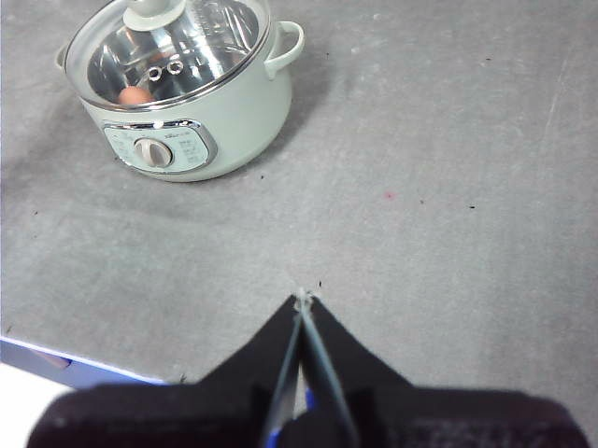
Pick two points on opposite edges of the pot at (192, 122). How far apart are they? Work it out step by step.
Physical size: about 23.7 cm
Edges: (76, 91), (291, 91)
Size in pixels = 291 - 76 = 215 px
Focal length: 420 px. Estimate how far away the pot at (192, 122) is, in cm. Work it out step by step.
Depth = focal length * physical size / size in pixels = 420 * 23.7 / 215 = 46.3 cm
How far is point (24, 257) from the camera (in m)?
0.511
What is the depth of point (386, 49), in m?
0.611
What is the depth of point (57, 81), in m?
0.687
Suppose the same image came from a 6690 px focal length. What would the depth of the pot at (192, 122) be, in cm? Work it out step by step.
Depth = focal length * physical size / size in pixels = 6690 * 23.7 / 215 = 737.5 cm
